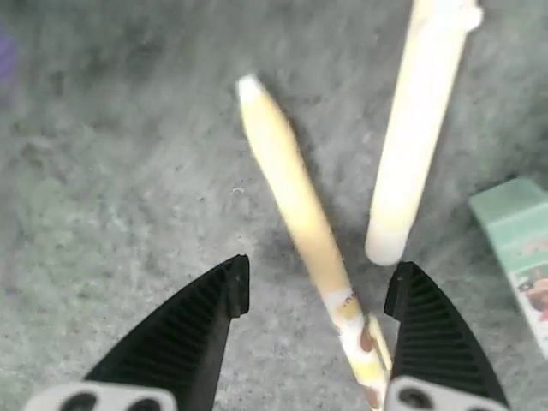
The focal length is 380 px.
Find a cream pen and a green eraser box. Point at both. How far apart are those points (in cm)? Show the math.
Cream pen: pixel (291, 188), depth ≈ 10.9 cm
Green eraser box: pixel (517, 249), depth ≈ 10.4 cm
Offset across the image ≈ 6.3 cm
Depth offset = 10.9 − 10.4 = 0.5 cm
Total distance = √(offset across the image² + depth offset²) = √(6.3² + 0.5²) = 6.3 cm
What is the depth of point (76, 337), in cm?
15.5
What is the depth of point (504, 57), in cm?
9.6
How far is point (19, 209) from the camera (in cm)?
12.7
